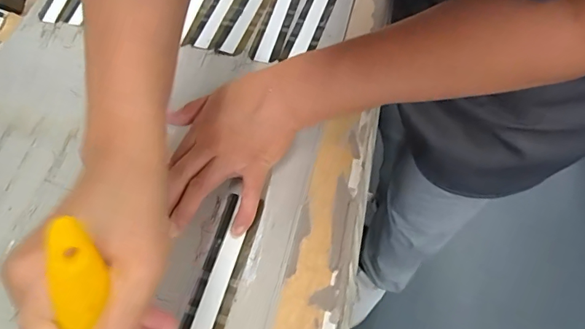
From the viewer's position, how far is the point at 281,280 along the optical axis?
1.111 feet

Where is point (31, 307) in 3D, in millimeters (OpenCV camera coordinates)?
(-113, 62, 187)

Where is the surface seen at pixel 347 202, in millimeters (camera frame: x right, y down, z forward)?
(43, 31, 369)

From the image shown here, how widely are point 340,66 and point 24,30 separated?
382 mm

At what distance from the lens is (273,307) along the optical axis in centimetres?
32.8

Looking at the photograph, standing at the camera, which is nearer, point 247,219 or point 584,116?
point 247,219

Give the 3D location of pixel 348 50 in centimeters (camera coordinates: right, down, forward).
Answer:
(3.9, -8.2, 32.5)

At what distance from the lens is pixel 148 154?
9.38 inches

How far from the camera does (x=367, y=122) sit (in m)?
0.41

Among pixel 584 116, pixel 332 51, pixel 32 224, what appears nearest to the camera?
pixel 332 51

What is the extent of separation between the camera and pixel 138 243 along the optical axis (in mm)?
210

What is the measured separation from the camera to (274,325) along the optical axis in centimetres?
32.2

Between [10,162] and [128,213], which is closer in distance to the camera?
[128,213]

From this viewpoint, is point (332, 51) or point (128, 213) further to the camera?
point (332, 51)

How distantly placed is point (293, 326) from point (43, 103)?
0.32 m

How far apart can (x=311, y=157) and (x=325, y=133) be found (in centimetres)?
2.7

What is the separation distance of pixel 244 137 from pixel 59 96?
0.701 ft

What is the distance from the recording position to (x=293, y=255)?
0.35m

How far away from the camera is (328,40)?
46.3 cm

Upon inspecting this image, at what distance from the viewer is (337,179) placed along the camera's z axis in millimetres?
381

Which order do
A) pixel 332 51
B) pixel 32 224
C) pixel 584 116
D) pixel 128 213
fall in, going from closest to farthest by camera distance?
pixel 128 213, pixel 332 51, pixel 32 224, pixel 584 116

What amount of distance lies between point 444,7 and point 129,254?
25.1 centimetres

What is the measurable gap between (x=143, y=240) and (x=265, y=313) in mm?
145
